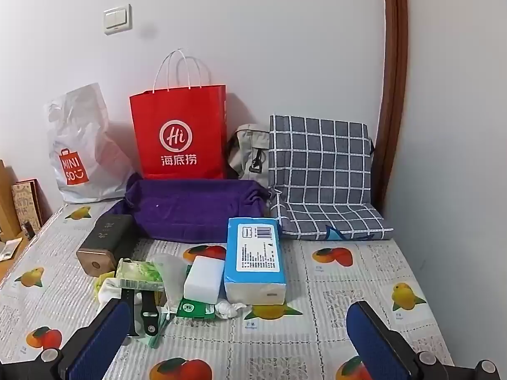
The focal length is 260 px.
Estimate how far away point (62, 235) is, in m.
0.530
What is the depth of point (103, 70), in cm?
58.4
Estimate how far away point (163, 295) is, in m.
0.381
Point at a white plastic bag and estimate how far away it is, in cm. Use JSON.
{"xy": [91, 167], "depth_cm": 55.8}
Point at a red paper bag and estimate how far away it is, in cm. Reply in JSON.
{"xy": [179, 125], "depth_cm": 58.2}
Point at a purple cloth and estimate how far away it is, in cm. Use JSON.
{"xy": [176, 210], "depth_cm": 60.1}
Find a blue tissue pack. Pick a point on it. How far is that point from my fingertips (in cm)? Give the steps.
Where the fingertips would meet: pixel (241, 298), depth ≈ 12.9 cm
Blue tissue pack: pixel (255, 280), depth ≈ 35.7 cm
Forward = object depth − fingertip depth = 35.7 − 12.9 = 22.8 cm
Right of the fingertips ≈ 2.2 cm
Down from the fingertips ≈ 3.7 cm
Straight-line distance = √(forward² + right² + down²) = √(22.8² + 2.2² + 3.7²) = 23.2 cm
